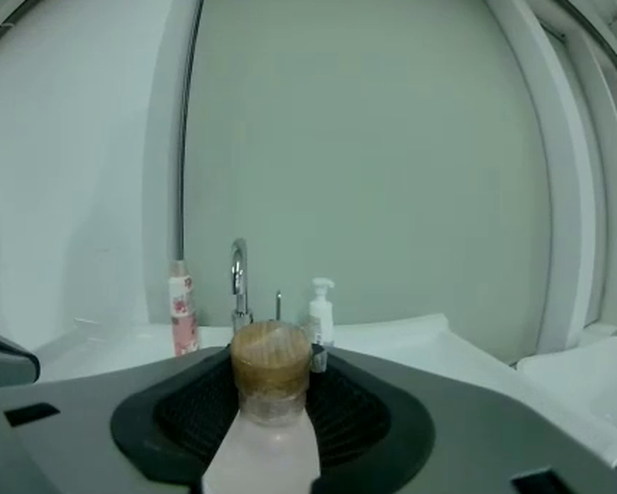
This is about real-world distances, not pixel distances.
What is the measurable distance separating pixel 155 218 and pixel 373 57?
2.934 ft

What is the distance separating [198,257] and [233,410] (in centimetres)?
59.2

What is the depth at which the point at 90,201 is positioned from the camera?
0.40 metres

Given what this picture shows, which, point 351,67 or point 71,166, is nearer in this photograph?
point 71,166

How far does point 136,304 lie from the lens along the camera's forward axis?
442mm

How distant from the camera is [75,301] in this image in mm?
415

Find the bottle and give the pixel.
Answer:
[269,429]

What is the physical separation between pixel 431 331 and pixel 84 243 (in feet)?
3.16

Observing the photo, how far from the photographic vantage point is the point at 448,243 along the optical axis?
69.1 cm

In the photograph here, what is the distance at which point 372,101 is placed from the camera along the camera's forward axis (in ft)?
2.07

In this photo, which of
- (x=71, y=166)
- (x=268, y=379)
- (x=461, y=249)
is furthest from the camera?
(x=461, y=249)

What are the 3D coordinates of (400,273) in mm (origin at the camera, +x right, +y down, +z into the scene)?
(291, 84, 676)

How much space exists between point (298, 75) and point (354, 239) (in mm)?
556

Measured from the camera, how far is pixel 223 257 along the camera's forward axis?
60.9 centimetres

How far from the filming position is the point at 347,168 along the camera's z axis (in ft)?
2.08

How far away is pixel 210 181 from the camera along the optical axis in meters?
0.59

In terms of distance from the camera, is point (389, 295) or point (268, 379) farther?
point (389, 295)

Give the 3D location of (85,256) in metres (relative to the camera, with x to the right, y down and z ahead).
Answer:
(-0.600, 0.034, 0.412)
